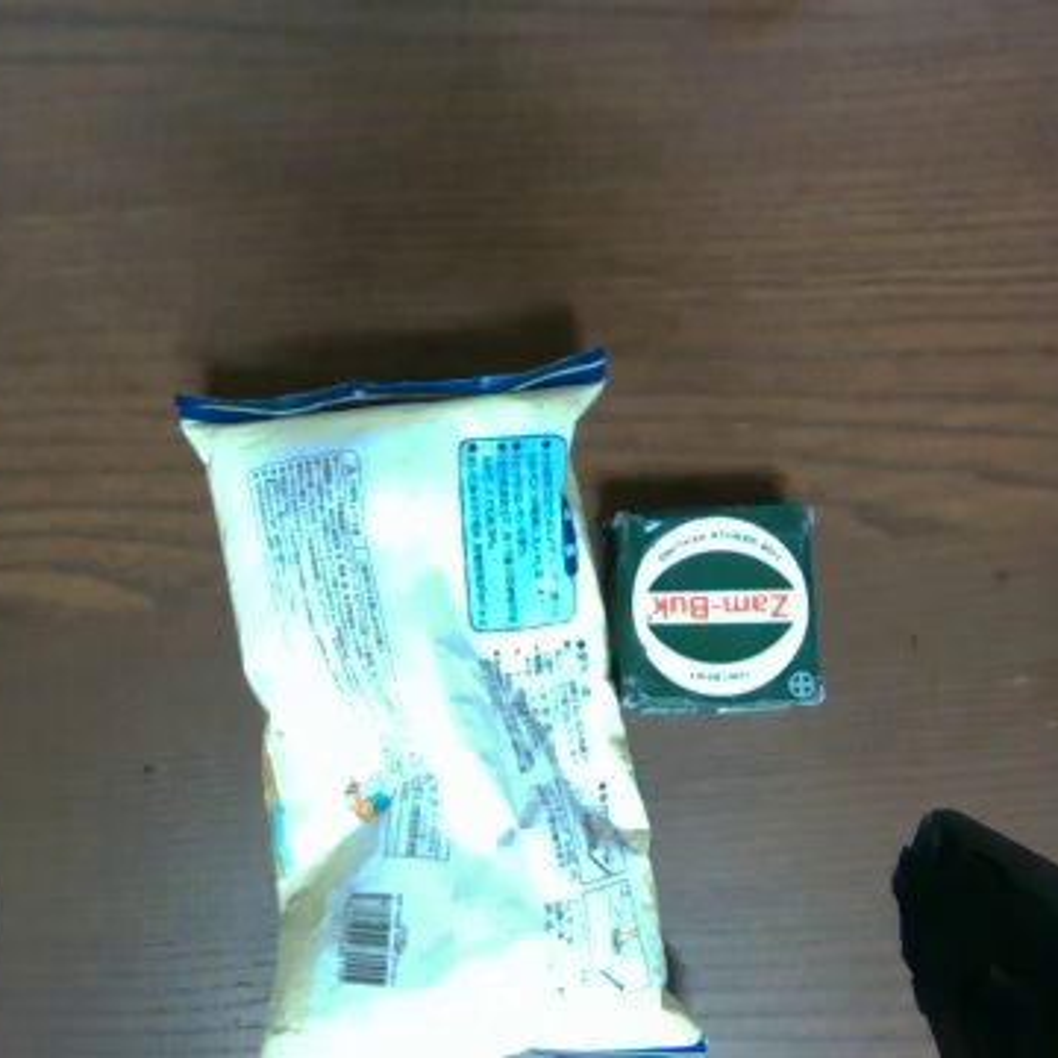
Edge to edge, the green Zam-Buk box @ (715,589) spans 63 mm.
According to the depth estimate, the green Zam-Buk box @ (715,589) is 298 mm from the camera.
